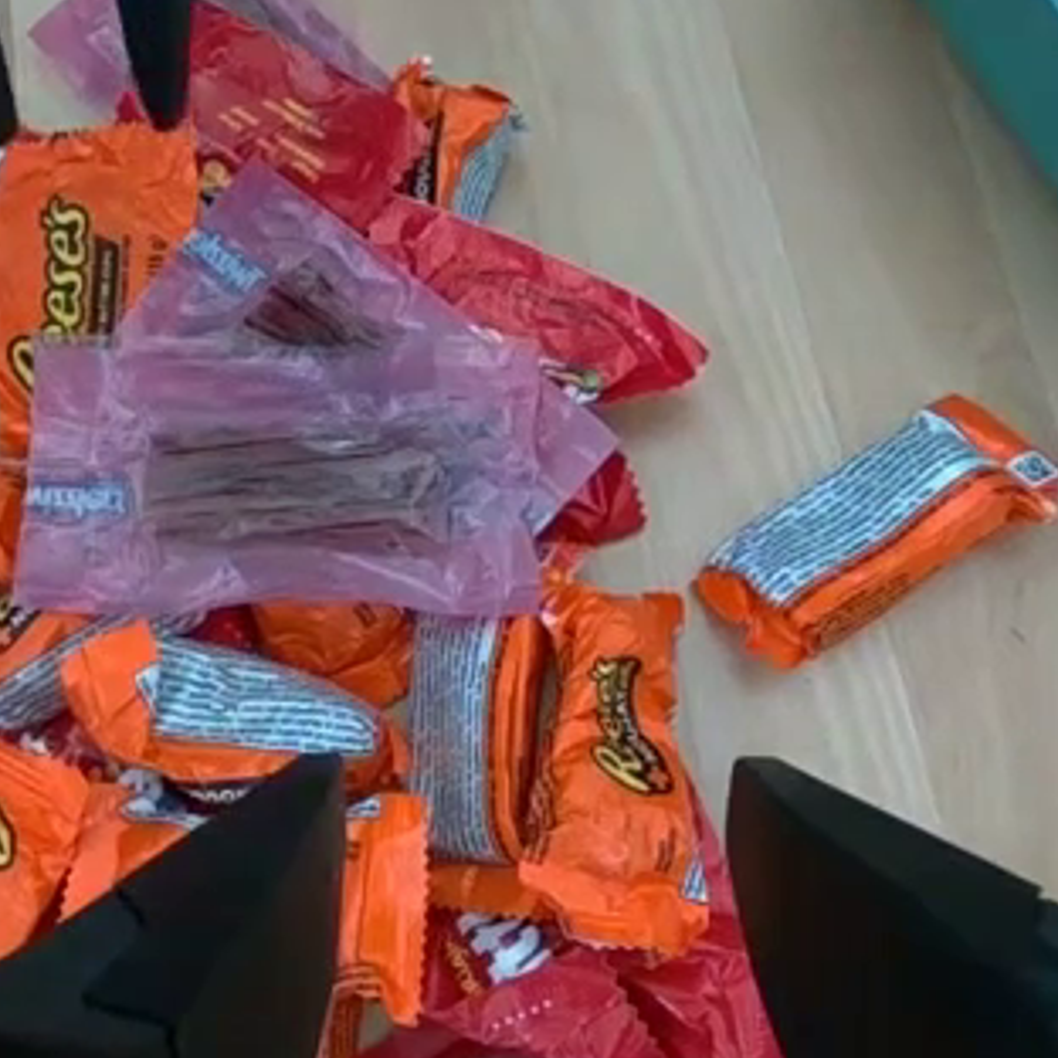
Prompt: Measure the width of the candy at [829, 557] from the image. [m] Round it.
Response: I'd put it at 0.03 metres.

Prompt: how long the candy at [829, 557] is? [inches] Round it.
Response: It comes to about 3 inches.

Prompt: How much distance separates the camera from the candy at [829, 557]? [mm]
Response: The camera is 228 millimetres from the candy at [829, 557].

